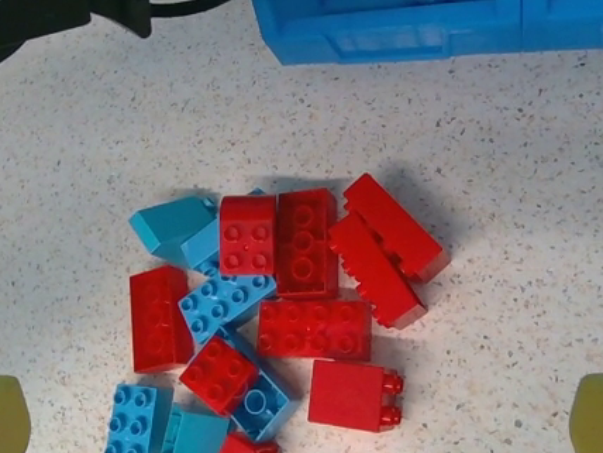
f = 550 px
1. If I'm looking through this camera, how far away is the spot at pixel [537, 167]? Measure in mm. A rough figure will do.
313 millimetres
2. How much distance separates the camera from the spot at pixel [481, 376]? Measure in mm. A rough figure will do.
295 millimetres
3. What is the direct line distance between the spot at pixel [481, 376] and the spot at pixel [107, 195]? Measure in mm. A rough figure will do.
299 millimetres
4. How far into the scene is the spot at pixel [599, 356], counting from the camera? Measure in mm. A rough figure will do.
278 millimetres
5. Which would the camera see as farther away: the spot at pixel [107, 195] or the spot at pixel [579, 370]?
the spot at pixel [107, 195]
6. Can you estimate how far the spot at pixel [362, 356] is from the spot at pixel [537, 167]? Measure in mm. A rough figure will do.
145 millimetres
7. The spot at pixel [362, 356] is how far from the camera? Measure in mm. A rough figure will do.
306 millimetres
